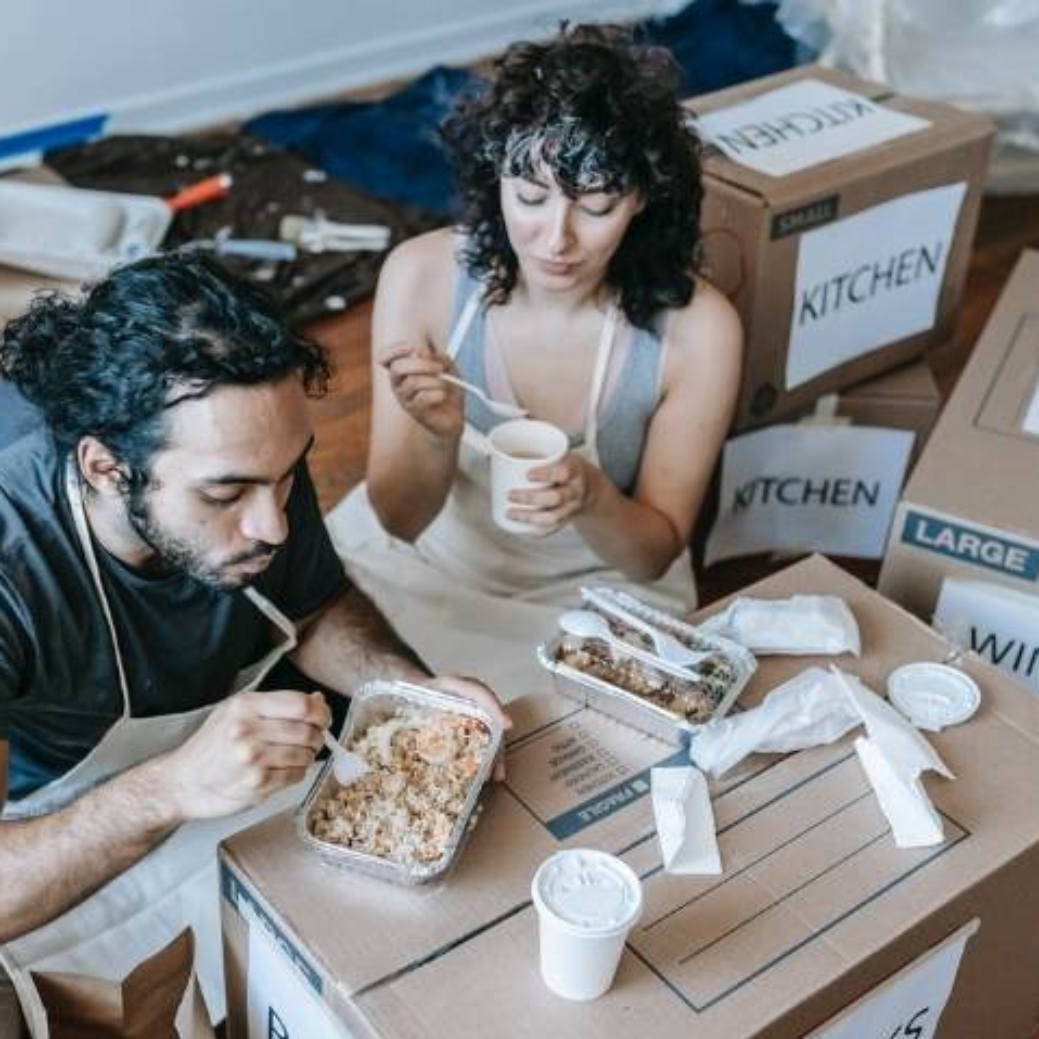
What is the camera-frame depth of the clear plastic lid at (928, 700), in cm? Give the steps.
Edges: (886, 696), (982, 696)
Actual span parallel to the image plane ≈ 8.7 cm
Span in the image = 982 - 886 = 96 px
Focal length ≈ 1460 px
Distance from the camera = focal length × actual span / span in the image = 1460 × 8.7 / 96 = 132.3 cm
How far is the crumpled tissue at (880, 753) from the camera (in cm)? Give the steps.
Edges: (691, 742), (943, 837)
Actual span parallel to the image plane ≈ 23.3 cm
Span in the image = √((943 - 691)² + (837 - 742)²) = 269 px
Distance from the camera = focal length × actual span / span in the image = 1460 × 23.3 / 269 = 126.5 cm
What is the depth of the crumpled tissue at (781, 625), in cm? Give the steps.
Edges: (700, 625), (858, 625)
Actual span parallel to the image plane ≈ 14.9 cm
Span in the image = 858 - 700 = 158 px
Distance from the camera = focal length × actual span / span in the image = 1460 × 14.9 / 158 = 137.7 cm
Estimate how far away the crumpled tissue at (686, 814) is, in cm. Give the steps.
Edges: (676, 765), (693, 876)
Actual span parallel to the image plane ≈ 9.1 cm
Span in the image = √((693 - 676)² + (876 - 765)²) = 112 px
Distance from the camera = focal length × actual span / span in the image = 1460 × 9.1 / 112 = 118.6 cm
